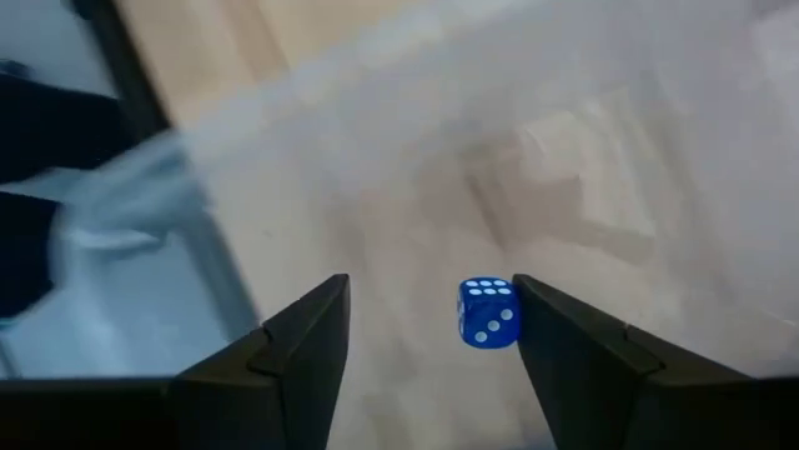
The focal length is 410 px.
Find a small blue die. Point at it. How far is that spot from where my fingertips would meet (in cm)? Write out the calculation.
Where the fingertips would meet: pixel (437, 292), depth ≈ 10.9 cm
Small blue die: pixel (487, 299), depth ≈ 10.2 cm
Ahead = object depth - fingertip depth = 10.2 - 10.9 = -0.7 cm
Right of the fingertips ≈ 1.2 cm
Down from the fingertips ≈ 0.1 cm
Total distance = √(ahead² + right² + down²) = √((-0.7)² + 1.2² + 0.1²) = 1.4 cm
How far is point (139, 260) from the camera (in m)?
0.30
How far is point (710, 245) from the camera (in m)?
0.22
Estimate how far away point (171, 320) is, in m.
0.30
